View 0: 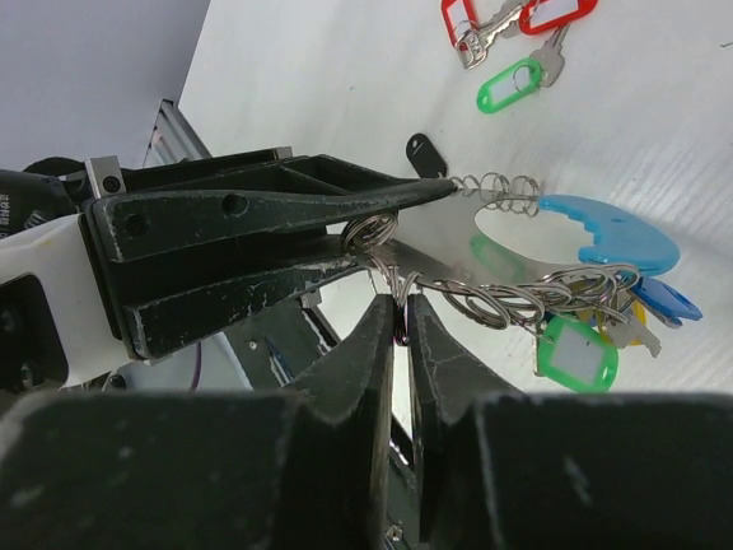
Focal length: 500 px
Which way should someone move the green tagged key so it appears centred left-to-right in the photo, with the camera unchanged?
Left

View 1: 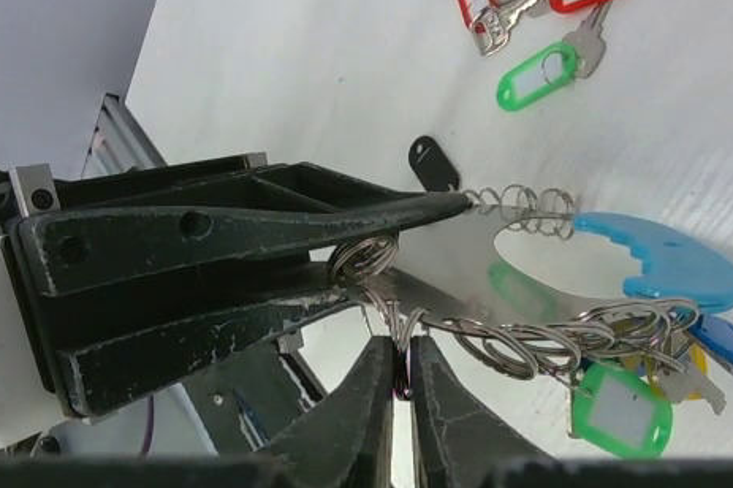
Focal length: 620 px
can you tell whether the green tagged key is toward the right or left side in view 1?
Right

